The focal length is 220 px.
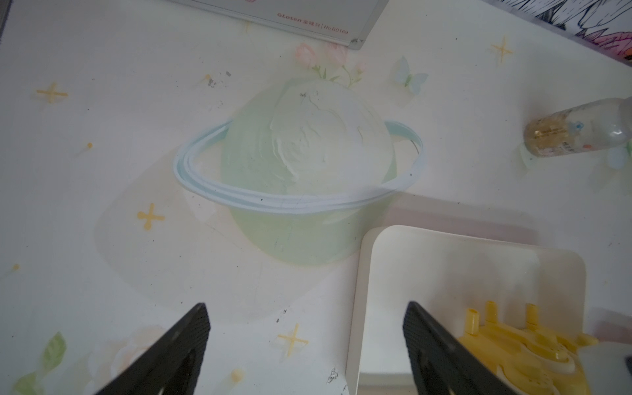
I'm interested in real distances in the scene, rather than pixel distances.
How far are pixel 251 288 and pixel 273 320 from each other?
0.127 feet

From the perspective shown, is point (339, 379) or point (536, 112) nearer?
point (339, 379)

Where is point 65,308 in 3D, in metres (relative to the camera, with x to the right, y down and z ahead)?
(-0.219, 0.099, 0.199)

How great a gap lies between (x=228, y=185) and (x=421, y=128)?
23.3 cm

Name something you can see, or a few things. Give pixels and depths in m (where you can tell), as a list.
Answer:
- vial [578, 132]
- table [102, 154]: 0.209 m

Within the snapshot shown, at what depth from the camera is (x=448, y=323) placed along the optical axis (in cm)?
26.4

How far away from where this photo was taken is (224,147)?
22.7 centimetres

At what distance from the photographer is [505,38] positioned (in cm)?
29.9

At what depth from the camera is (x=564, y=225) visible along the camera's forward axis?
0.304 m

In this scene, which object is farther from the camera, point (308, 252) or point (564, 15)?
point (564, 15)

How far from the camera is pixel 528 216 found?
0.293 m

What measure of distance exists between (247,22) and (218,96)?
82 millimetres

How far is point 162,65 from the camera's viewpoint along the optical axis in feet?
0.724

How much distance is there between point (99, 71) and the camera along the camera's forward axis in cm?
21.1

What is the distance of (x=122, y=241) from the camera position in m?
0.208

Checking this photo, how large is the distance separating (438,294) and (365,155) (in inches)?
6.95

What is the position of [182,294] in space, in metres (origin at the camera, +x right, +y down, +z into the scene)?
(-0.123, 0.094, 0.215)

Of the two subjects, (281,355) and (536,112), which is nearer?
(281,355)
